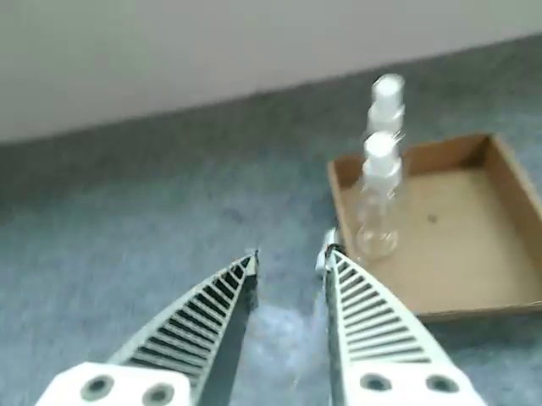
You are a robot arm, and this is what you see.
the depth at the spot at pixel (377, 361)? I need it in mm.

Its depth is about 82 mm.

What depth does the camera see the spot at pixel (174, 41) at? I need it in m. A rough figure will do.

I'd say 0.42 m.

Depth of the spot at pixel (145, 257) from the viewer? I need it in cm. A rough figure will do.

I'd estimate 38 cm.

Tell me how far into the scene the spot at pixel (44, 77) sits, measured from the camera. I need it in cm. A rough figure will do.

45 cm.

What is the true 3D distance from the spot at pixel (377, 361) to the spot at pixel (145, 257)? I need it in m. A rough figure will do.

Straight line: 0.33 m.

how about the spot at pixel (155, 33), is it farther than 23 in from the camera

No

